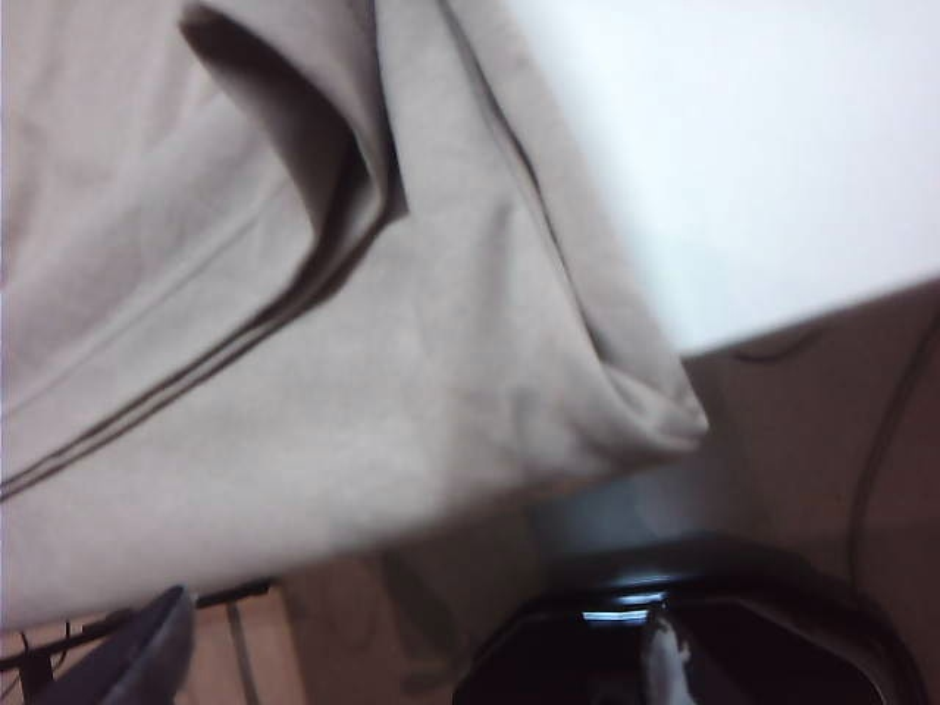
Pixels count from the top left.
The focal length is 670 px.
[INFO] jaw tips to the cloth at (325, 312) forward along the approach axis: 0.074 m
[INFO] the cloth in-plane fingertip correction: 0.028 m to the left, then 0.008 m up
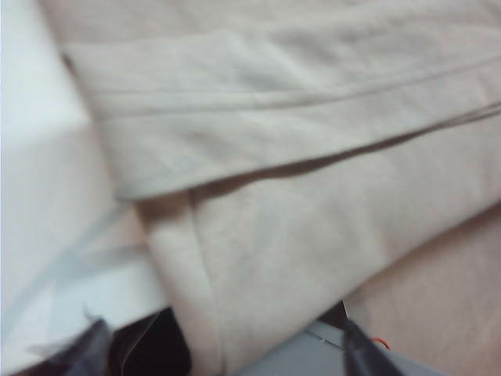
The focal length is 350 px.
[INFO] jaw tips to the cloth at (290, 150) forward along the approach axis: 0.058 m
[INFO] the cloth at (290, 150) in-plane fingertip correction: 0.021 m to the right, then 0.027 m up
